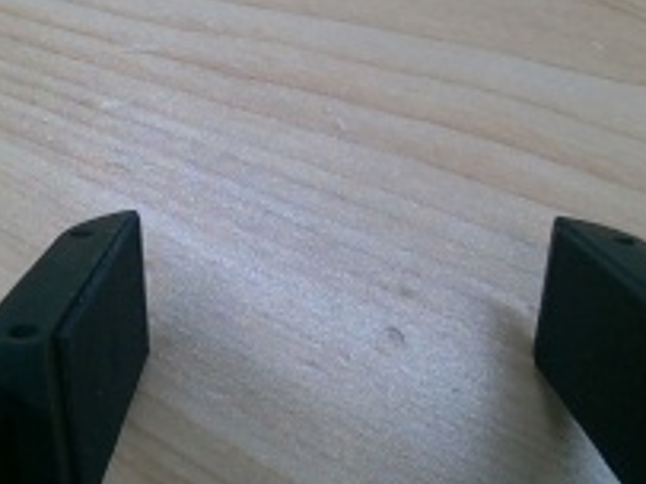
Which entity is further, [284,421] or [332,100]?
[332,100]

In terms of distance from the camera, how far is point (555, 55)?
0.457 feet

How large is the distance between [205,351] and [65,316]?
1.60 inches

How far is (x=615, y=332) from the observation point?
3.19 inches

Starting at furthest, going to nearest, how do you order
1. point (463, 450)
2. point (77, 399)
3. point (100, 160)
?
1. point (100, 160)
2. point (463, 450)
3. point (77, 399)

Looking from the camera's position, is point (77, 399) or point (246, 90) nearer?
point (77, 399)

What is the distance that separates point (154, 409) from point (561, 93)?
9.4 cm

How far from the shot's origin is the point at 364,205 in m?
0.120

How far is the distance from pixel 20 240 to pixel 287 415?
0.054m

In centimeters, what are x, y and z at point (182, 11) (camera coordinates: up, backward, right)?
(4.7, -14.0, -2.9)

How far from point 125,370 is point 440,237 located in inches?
2.29

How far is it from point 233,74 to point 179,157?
21mm

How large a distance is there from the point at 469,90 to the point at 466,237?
0.032m

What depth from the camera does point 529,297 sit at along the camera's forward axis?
0.113 metres

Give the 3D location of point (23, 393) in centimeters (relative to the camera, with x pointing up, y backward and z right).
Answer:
(-1.4, -6.3, -2.8)

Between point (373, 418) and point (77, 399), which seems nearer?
point (77, 399)

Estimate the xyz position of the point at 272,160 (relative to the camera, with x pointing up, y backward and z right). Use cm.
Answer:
(1.4, -12.3, -0.9)

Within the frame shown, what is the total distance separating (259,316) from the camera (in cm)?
10.9

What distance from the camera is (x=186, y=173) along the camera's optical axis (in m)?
0.121

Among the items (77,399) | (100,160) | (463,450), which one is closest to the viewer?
(77,399)

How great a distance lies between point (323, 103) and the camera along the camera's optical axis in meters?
0.130

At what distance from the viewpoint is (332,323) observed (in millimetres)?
109

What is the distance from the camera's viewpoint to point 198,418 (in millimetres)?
101
